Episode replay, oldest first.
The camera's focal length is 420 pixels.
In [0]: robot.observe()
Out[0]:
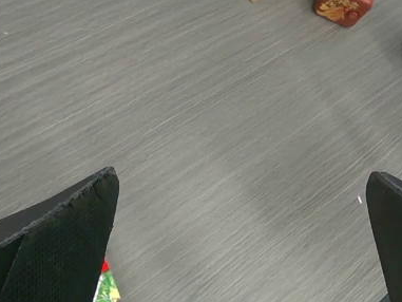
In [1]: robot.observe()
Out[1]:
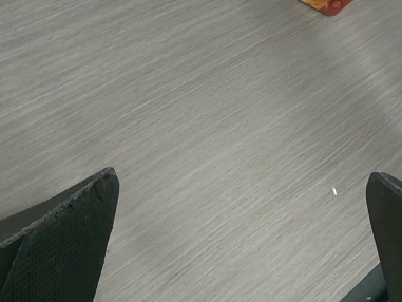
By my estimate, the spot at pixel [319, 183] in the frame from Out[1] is 45.1 cm from the camera.
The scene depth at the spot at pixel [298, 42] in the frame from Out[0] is 48.4 cm.
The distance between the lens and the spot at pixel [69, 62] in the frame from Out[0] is 42.6 cm.
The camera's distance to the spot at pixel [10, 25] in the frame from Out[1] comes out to 40.0 cm.
